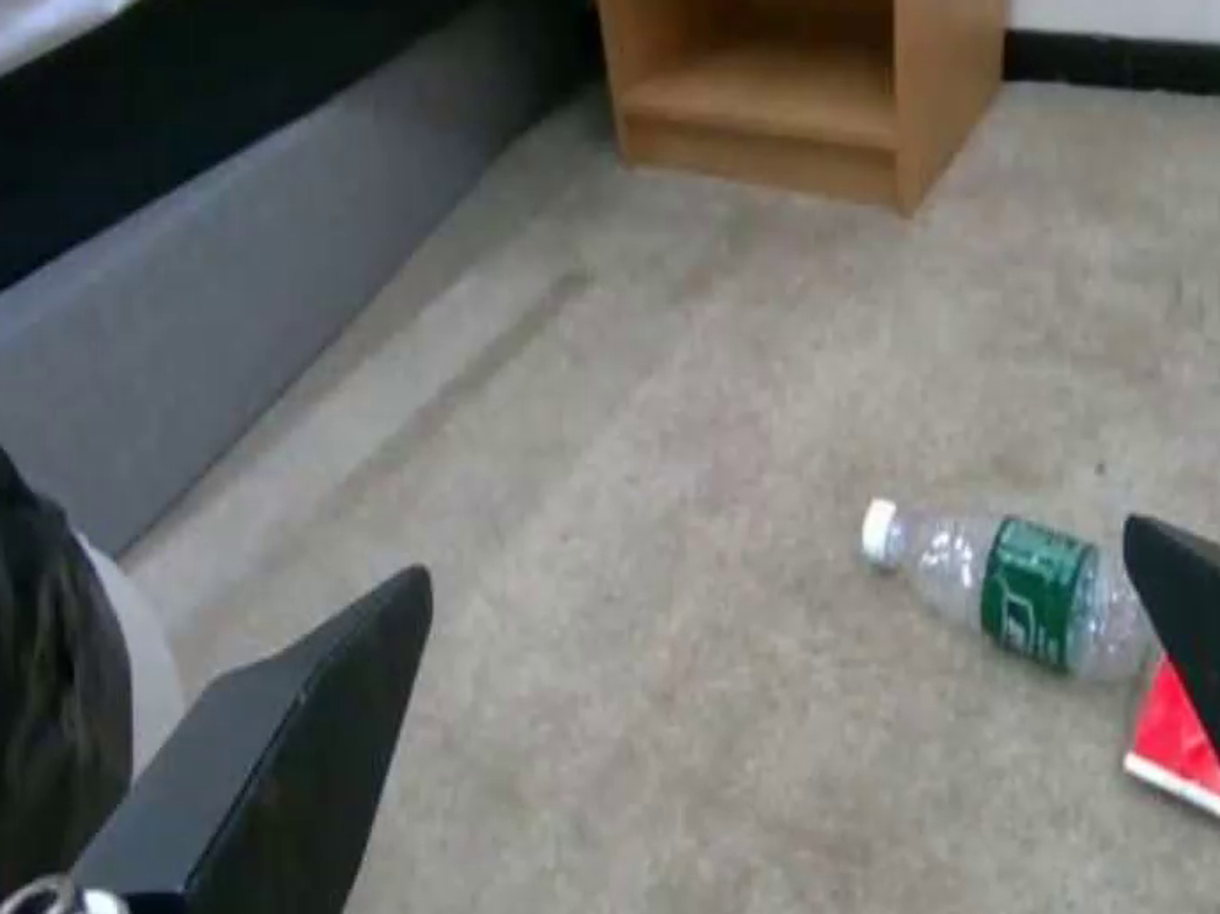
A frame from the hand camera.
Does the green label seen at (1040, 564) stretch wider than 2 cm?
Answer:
Yes.
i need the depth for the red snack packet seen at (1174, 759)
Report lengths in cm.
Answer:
46.4 cm.
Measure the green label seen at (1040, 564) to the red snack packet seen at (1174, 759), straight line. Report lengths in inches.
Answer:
4.1 in.
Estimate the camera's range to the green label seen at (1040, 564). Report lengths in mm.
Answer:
511 mm.
